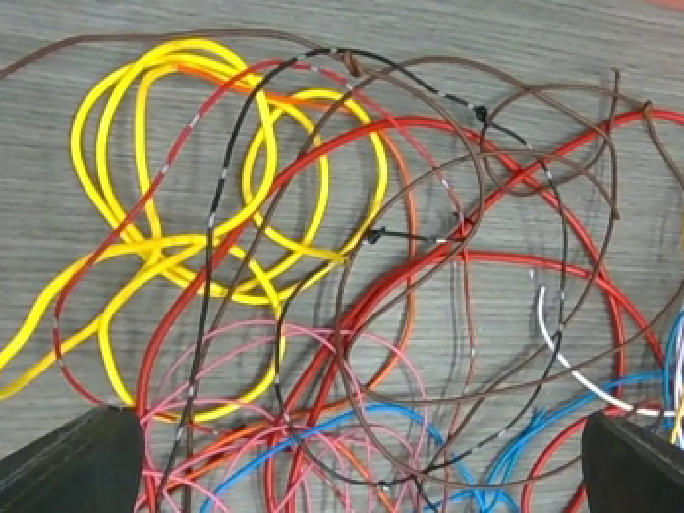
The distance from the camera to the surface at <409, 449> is 28.5 centimetres.
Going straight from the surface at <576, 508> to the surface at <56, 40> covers 25.8 centimetres.
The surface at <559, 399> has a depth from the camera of 30.8 centimetres.
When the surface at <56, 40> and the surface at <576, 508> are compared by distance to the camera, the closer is the surface at <56, 40>.
